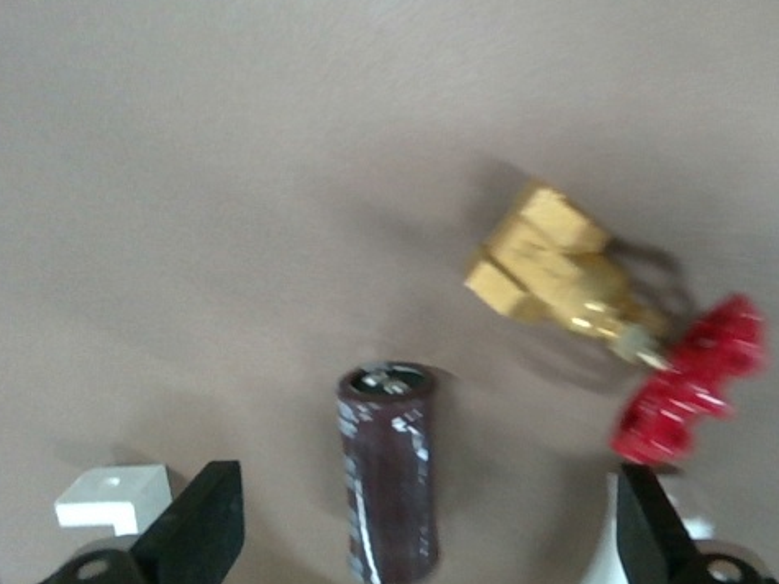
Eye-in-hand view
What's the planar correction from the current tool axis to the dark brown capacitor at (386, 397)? Left: 0.5 inches, up: 0.8 inches.
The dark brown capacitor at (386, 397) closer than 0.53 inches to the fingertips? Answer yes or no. No.
